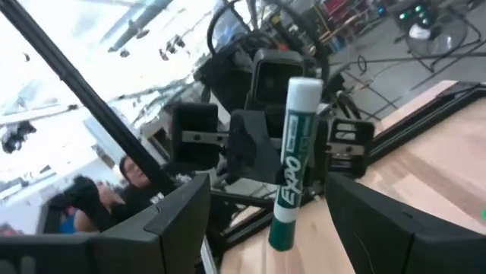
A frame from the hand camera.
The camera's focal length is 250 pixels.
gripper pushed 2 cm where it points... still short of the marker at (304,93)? yes
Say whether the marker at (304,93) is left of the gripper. no
